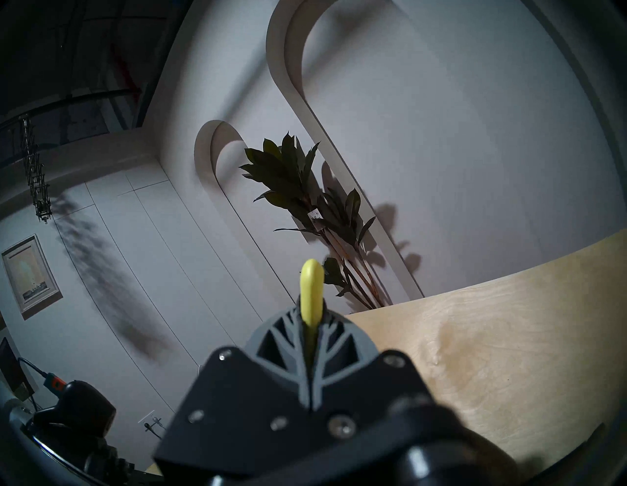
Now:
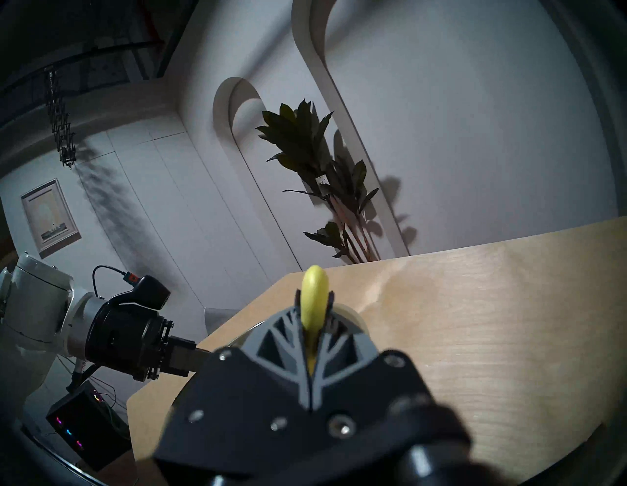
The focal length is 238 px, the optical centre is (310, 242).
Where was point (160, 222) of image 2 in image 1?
[144, 275]
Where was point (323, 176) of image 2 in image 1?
[316, 211]
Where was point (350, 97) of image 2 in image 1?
[333, 128]
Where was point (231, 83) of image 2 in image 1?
[211, 126]
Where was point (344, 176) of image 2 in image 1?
[338, 208]
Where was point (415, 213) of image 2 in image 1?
[416, 238]
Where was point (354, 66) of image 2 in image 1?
[334, 97]
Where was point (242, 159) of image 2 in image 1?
[228, 202]
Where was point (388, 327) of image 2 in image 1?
[469, 408]
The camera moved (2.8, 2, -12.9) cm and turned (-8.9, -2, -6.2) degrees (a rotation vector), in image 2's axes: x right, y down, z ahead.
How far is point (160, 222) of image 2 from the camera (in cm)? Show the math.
Same point in image 1: (144, 275)
Lens distortion: too large to triangulate
Depth ≈ 219.5 cm
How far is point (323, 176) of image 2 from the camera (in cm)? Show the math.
Same point in image 1: (316, 211)
Lens distortion: small
Corrected for the turn = (316, 211) rotated by (8.9, 2, 6.2) degrees = (330, 174)
Disparity in x = 330 − 323 = 7 px, too small to triangulate
Depth ≈ 154.1 cm
